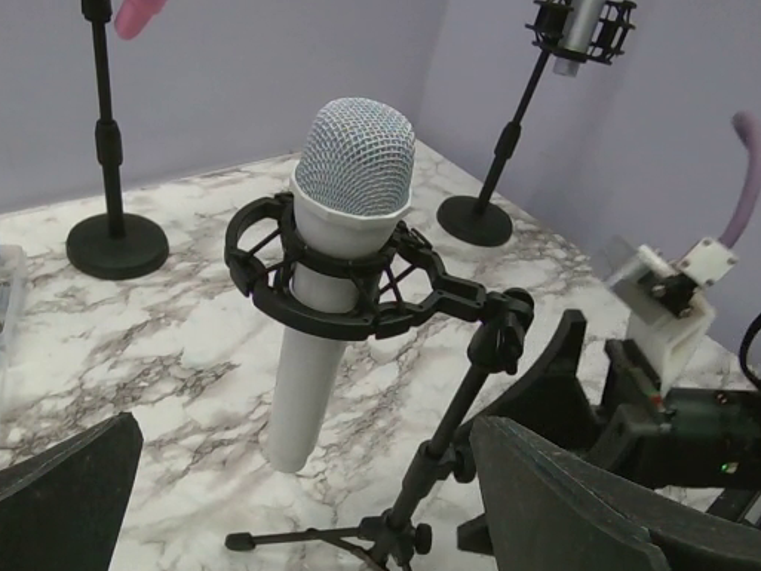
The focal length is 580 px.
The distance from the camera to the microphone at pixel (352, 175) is 21 cm.
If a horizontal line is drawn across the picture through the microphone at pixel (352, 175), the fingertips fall below it.
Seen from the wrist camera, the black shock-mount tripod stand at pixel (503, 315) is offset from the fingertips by 8 cm right.
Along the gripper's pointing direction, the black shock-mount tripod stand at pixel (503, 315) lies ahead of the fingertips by 10 cm.
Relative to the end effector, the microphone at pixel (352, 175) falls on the right.
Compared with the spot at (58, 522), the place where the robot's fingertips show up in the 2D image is higher.
